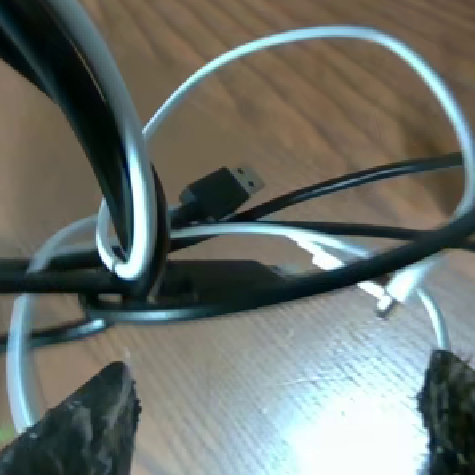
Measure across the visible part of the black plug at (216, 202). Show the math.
Real span ≈ 1.6 cm
Edges: (203, 176), (224, 218)
Span in pixels = √((224 − 203)² + (218 − 176)²) = 47 px
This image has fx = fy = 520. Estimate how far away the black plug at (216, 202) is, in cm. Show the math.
Depth = focal length × real span / span in pixels = 520 × 1.6 / 47 = 17.7 cm
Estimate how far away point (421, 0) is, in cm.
23.1
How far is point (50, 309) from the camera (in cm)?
37.9
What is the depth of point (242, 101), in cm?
28.8
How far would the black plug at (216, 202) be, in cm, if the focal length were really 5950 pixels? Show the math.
Depth = focal length × real span / span in pixels = 5950 × 1.6 / 47 = 202.6 cm
